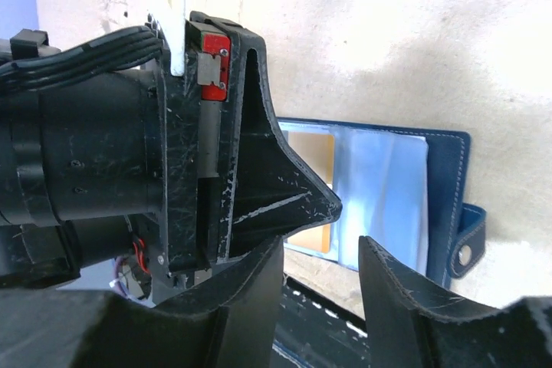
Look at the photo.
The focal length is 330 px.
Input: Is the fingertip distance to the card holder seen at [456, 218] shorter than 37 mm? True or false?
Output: False.
